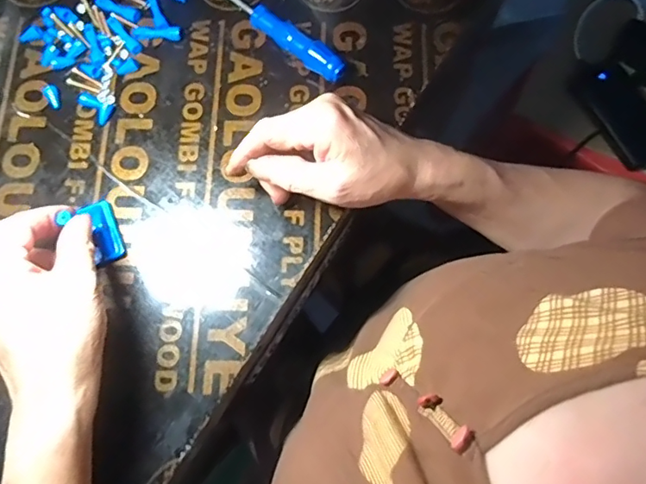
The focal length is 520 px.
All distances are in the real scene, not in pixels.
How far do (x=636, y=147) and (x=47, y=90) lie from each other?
727 mm

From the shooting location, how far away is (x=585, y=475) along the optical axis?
18.1cm

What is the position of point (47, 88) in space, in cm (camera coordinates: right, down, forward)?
(-21.3, -11.9, 40.5)

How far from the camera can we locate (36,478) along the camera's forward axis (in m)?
0.27

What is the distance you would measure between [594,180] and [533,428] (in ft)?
0.81

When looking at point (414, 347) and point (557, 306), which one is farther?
point (414, 347)

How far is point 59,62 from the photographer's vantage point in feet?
1.34

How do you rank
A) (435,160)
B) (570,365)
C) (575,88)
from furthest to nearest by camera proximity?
(575,88)
(435,160)
(570,365)

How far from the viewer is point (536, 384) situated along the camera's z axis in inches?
8.53

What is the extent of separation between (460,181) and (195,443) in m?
0.25

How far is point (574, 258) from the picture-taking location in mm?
269

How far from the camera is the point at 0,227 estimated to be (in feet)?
1.05

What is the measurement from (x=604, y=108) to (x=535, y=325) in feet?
1.98

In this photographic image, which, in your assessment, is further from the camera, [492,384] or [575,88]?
[575,88]

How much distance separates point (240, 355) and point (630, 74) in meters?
0.70

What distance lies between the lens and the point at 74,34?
16.39 inches

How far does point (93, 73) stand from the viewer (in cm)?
40.6

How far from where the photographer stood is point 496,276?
0.29 metres

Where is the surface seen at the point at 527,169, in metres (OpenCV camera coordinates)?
(0.152, -0.054, 0.375)

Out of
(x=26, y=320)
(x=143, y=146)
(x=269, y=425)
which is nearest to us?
(x=26, y=320)

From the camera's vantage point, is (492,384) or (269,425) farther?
(269,425)

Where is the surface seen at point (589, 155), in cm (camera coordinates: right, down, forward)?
(38.5, -12.5, 72.8)

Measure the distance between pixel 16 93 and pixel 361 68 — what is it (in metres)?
0.27
